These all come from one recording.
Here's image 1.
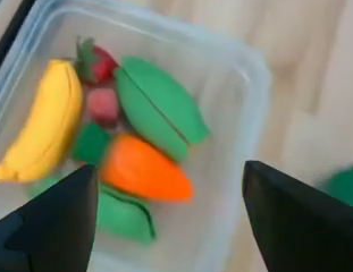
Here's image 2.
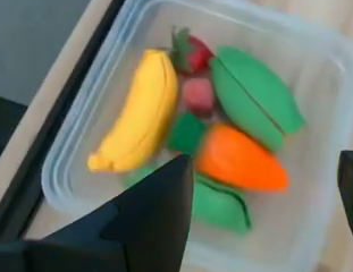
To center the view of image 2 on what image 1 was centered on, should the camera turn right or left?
right
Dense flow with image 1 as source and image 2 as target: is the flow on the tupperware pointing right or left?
right
